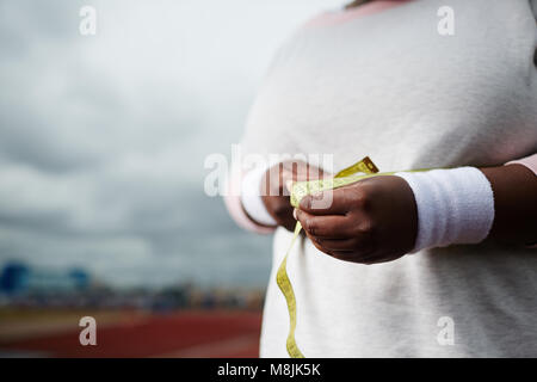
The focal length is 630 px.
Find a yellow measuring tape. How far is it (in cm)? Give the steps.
Location: (295, 202)
Endpoints: (288, 352), (366, 156)
Size in the image = √((366 − 288)² + (352 − 156)²) = 211 px
Actual size ≈ 20.0 cm
Depth = focal length × actual size ÷ size in the image = 630 × 20.0 ÷ 211 = 59.7 cm
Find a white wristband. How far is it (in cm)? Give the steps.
Location: (451, 205)
Endpoints: (395, 174), (493, 220)
Size in the image = √((493 − 395)² + (220 − 174)²) = 108 px
Actual size ≈ 9.5 cm
Depth = focal length × actual size ÷ size in the image = 630 × 9.5 ÷ 108 = 55.4 cm
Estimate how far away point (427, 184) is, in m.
0.553
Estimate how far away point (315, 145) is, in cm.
71.9
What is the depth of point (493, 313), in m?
0.592
